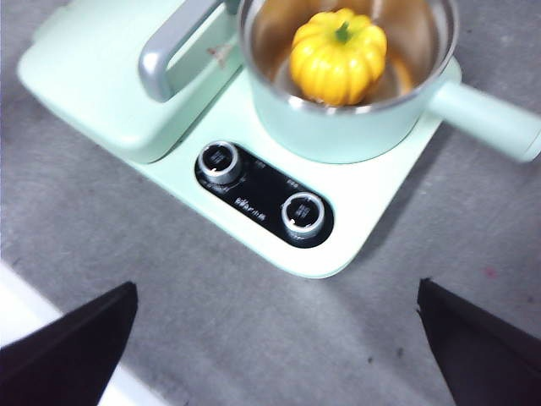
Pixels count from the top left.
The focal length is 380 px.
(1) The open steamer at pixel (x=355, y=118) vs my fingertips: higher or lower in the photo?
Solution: Higher
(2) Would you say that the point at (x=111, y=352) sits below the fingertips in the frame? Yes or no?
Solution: Yes
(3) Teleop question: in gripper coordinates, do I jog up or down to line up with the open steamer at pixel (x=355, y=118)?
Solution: Up
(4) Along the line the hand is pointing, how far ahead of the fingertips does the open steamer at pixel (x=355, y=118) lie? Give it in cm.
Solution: 15.8 centimeters
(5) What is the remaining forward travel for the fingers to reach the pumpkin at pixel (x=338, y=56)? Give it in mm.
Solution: 222 millimeters
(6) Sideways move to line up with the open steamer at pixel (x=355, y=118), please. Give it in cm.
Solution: 5.2 centimeters right
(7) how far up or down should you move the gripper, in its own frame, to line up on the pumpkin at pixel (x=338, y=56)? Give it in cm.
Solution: 7.0 centimeters up
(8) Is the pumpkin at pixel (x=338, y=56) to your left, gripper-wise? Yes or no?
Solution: No
